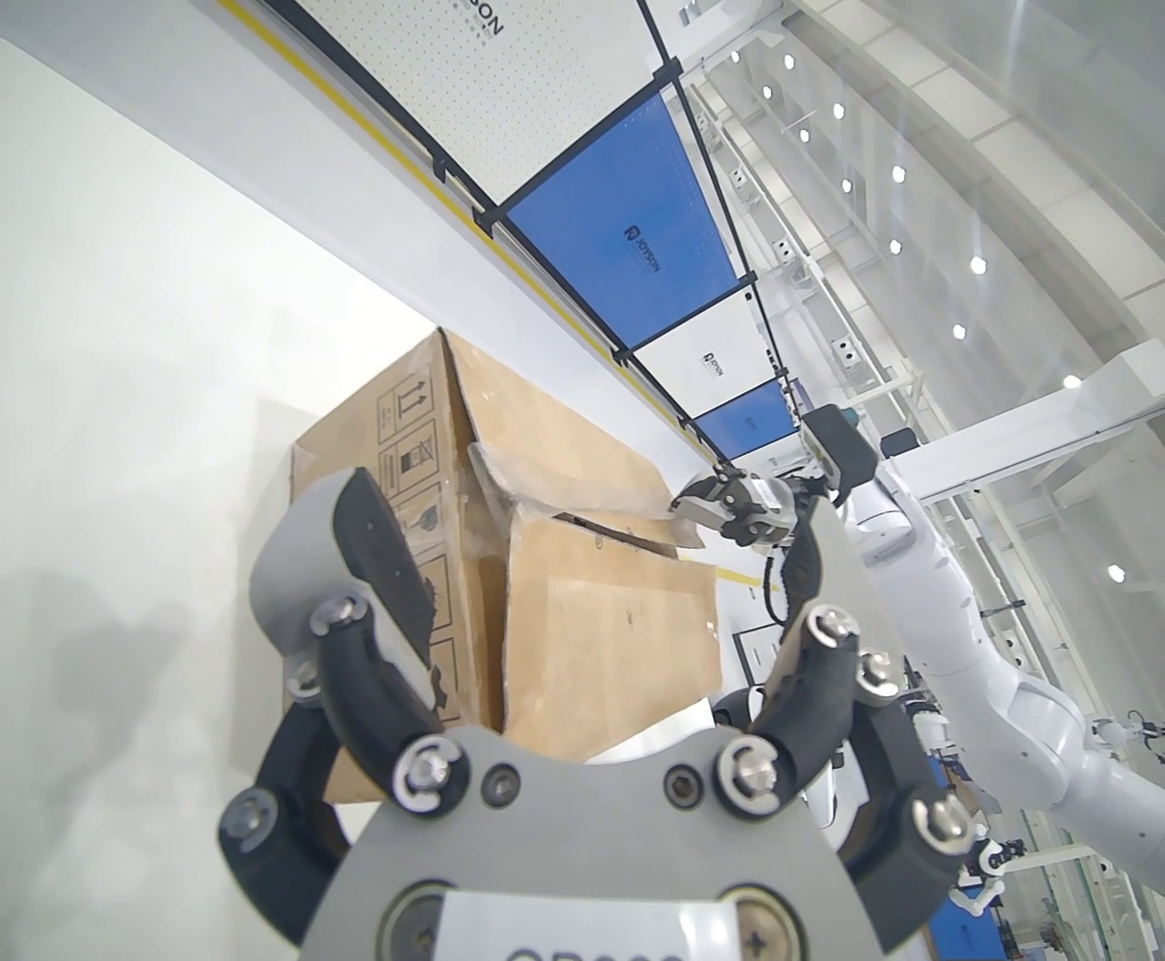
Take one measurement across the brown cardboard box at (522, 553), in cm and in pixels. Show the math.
True size ~ 26.8 cm
Edge pixels: (395, 364), (640, 729)
Size in the image = sqrt((640 - 395)**2 + (729 - 364)**2) = 440 px
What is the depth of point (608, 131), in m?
1.977
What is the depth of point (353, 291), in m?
0.431
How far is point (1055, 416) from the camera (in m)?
4.888
